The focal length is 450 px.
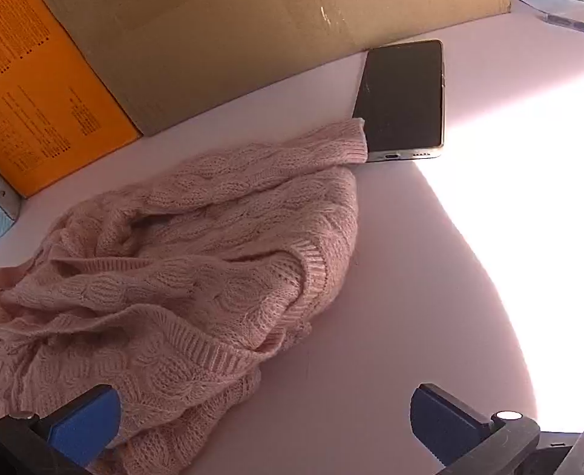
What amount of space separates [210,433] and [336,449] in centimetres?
7.0

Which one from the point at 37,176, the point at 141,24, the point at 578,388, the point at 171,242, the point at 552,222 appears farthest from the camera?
the point at 37,176

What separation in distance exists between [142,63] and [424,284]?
0.336 metres

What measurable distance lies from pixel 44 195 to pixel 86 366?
0.350 metres

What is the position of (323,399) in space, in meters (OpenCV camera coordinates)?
(0.016, 0.079, 0.212)

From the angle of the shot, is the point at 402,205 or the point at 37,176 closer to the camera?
the point at 402,205

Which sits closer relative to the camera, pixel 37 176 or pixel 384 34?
pixel 384 34

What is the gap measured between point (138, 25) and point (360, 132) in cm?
23.4

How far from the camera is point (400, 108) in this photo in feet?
1.082

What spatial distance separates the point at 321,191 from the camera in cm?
27.6

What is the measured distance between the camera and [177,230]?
1.058ft

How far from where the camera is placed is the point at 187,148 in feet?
1.388

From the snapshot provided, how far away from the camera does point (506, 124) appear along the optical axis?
0.288m

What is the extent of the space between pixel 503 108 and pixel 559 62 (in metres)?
0.088

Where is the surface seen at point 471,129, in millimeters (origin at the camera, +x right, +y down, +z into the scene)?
(127, -77, 296)

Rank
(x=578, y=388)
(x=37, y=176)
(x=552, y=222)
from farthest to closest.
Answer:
(x=37, y=176)
(x=552, y=222)
(x=578, y=388)

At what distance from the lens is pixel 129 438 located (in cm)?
20.8

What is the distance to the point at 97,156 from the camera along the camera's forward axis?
489mm

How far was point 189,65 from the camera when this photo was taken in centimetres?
41.3

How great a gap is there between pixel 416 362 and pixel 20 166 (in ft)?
1.658

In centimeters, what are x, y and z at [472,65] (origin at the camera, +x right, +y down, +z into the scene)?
(15.5, -14.9, 34.5)

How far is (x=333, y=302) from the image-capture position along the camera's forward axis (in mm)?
247
